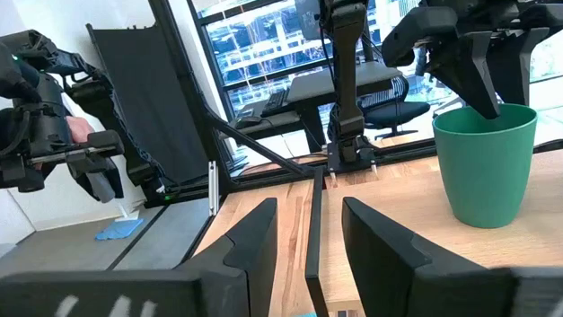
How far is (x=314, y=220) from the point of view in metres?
0.34

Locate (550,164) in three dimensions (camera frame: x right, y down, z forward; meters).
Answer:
(0.325, 0.008, 0.343)

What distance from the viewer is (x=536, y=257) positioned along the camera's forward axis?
9.05 inches

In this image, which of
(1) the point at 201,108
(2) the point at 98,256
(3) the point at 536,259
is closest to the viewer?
(3) the point at 536,259

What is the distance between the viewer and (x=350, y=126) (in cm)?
71.3

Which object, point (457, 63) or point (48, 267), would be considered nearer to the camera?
point (457, 63)

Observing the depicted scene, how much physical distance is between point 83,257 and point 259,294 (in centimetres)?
318.1

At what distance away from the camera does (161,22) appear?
0.71 metres

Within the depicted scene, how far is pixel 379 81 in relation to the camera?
1.13m

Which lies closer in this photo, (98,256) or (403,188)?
(403,188)

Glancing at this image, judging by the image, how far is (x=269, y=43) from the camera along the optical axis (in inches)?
141.08

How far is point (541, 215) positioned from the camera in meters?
0.27

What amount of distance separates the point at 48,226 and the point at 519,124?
14.548ft

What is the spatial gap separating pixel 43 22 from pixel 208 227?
3121 mm

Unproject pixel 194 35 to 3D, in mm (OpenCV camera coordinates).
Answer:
(-1062, -1501, 3566)

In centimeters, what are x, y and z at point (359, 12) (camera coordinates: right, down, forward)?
(14.7, -27.5, 54.4)

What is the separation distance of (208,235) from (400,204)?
47.4 centimetres

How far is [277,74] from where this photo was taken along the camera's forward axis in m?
3.74

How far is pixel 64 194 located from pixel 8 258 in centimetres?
79.6

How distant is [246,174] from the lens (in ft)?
2.98

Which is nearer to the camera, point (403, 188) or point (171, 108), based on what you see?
point (403, 188)

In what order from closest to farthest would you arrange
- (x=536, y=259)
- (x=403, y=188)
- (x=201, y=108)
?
1. (x=536, y=259)
2. (x=403, y=188)
3. (x=201, y=108)

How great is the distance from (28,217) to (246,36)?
3.37 m
